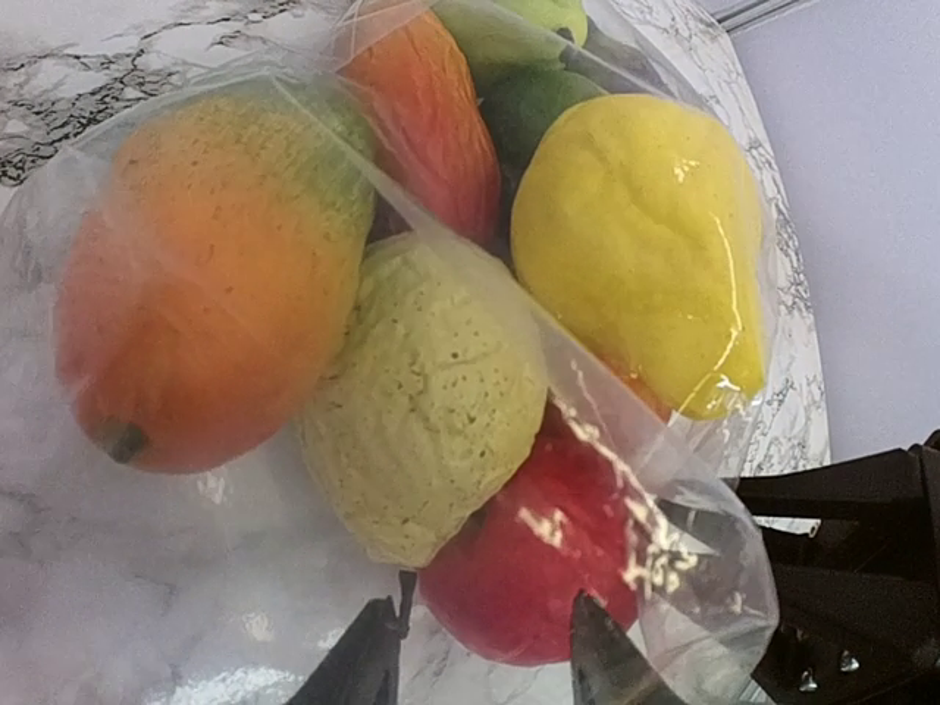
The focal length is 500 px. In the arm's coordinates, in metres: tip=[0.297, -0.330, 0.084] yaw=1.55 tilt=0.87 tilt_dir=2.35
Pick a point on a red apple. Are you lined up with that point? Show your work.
Red apple: at (547, 542)
Where the gripper would land, going straight down: (339, 555)
Error right in the picture ≈ 0.025 m
Error up in the picture ≈ 0.013 m
Picture right, in the arm's axes = (cos(yaw), sin(yaw)) = (cos(1.55), sin(1.55)) = (0.021, 1.000)
Picture up, in the arm's axes = (-sin(yaw), cos(yaw)) = (-1.000, 0.021)
Move = error right · picture right + error up · picture up = 0.025 · (0.021, 1.000) + 0.013 · (-1.000, 0.021) = (-0.012, 0.025) m
New position = tip + move = (0.297, -0.330) + (-0.012, 0.025) = (0.285, -0.305) m
Distance to move = √((-0.012)² + 0.025²) = 0.028 m
Lined up (within 0.02 m)? 0.028 ≥ 0.02, so no
